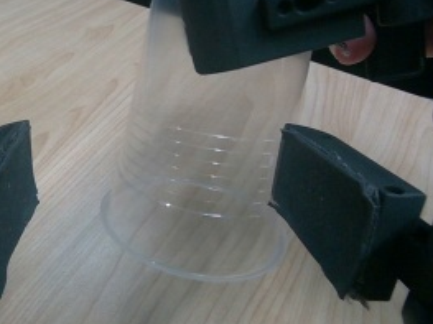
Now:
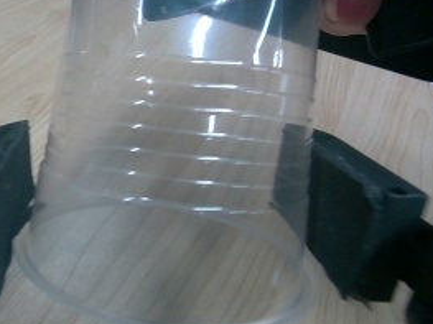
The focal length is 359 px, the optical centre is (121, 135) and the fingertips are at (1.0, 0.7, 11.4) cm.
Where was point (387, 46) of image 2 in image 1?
[384, 74]
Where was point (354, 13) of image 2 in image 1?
[357, 50]
